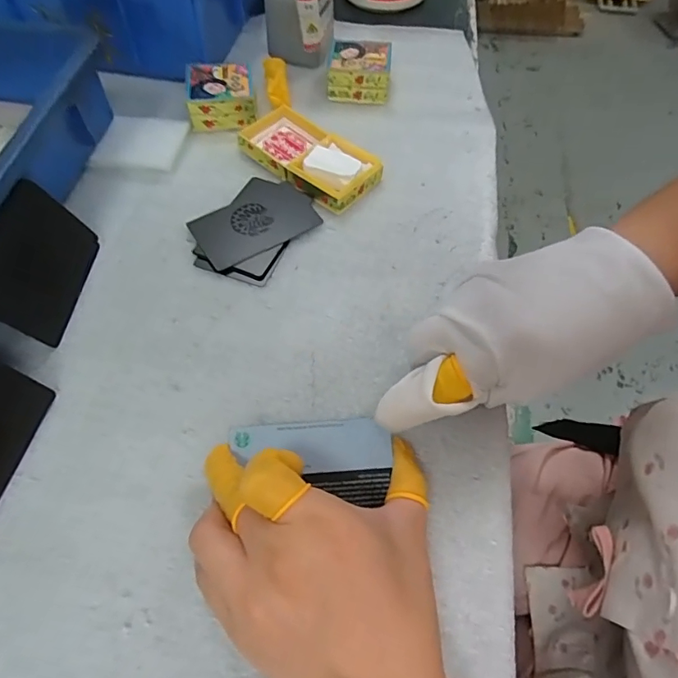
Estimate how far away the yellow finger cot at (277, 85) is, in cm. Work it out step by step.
Opposite edges: (272, 56), (278, 107)
Real span ≈ 4.6 cm
Apparent span = sqrt((278 - 272)^2 + (107 - 56)^2) = 51 px
Focal length ≈ 470 px
Depth = focal length * real span / apparent span = 470 * 4.6 / 51 = 42.4 cm
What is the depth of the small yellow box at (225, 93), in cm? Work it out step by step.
Opposite edges: (186, 100), (255, 100)
Real span ≈ 5.9 cm
Apparent span = 255 - 186 = 69 px
Depth = focal length * real span / apparent span = 470 * 5.9 / 69 = 40.2 cm
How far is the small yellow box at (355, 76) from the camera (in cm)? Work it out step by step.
Opposite edges: (359, 41), (359, 104)
Real span ≈ 5.7 cm
Apparent span = 104 - 41 = 63 px
Depth = focal length * real span / apparent span = 470 * 5.7 / 63 = 42.5 cm
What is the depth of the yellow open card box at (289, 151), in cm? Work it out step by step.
Opposite edges: (249, 125), (368, 191)
Real span ≈ 10.6 cm
Apparent span = sqrt((368 - 249)^2 + (191 - 125)^2) = 136 px
Depth = focal length * real span / apparent span = 470 * 10.6 / 136 = 36.6 cm
